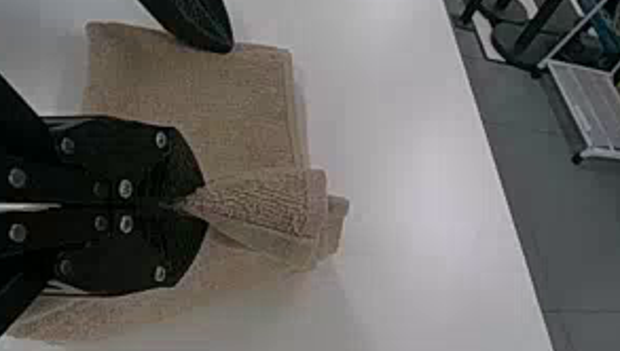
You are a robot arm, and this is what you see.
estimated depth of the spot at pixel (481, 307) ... 36.9 cm.
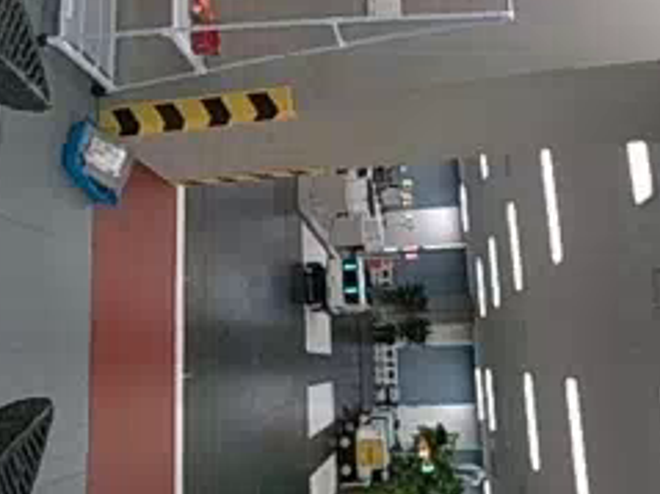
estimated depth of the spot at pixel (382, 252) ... 1284.9 cm.
